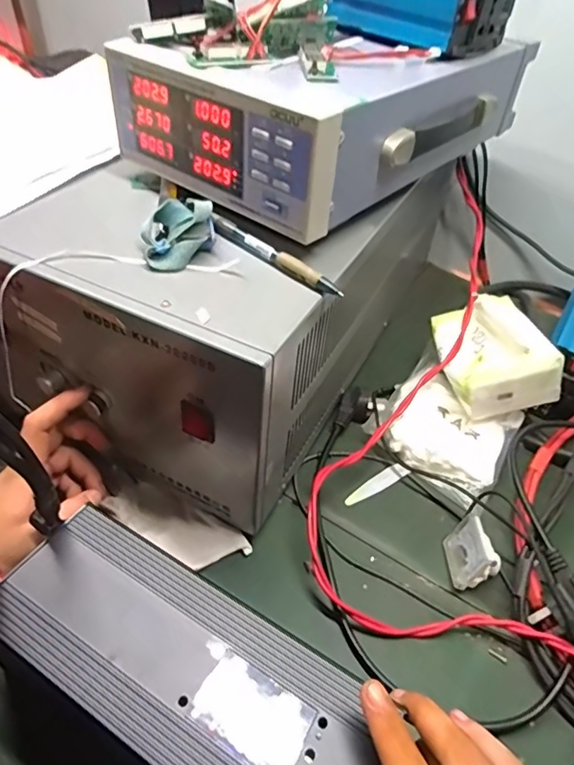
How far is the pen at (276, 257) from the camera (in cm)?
38.2
